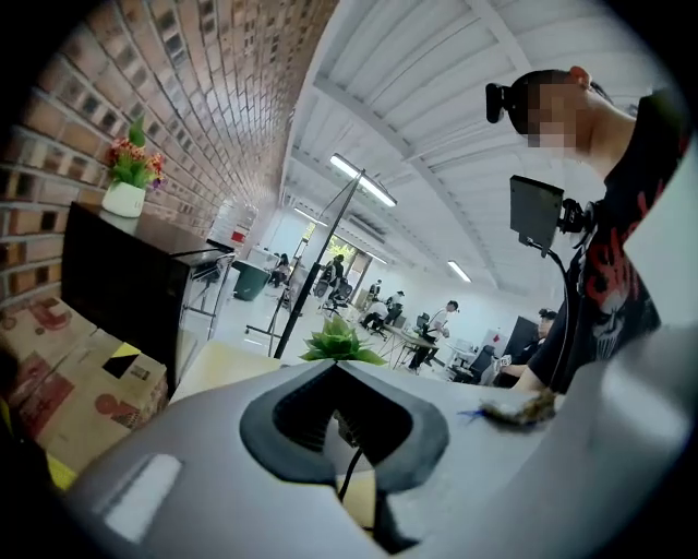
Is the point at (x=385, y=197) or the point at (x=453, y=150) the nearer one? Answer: point at (x=453, y=150)
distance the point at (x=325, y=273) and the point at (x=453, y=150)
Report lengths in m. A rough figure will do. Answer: 3.5
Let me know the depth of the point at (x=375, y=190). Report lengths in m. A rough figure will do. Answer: 2.4
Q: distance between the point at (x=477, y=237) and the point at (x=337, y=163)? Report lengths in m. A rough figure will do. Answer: 2.8
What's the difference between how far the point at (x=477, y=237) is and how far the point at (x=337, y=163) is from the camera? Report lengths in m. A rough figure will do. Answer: 0.6
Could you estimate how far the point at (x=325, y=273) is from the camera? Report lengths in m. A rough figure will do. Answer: 4.1
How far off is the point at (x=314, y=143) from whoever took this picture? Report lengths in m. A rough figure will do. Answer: 2.4
